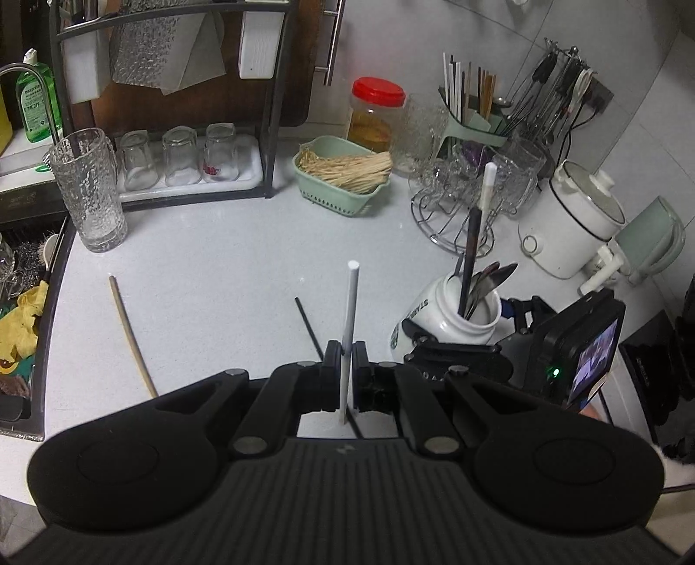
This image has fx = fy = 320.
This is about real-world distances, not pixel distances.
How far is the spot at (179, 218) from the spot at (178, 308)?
It comes to 6.0 inches.
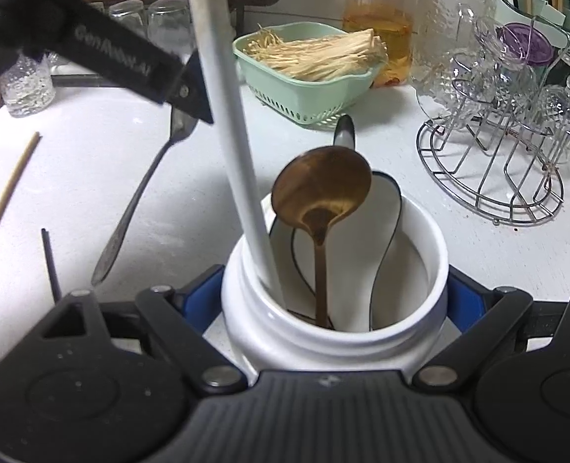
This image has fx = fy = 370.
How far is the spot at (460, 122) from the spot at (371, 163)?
It comes to 4.2 inches.
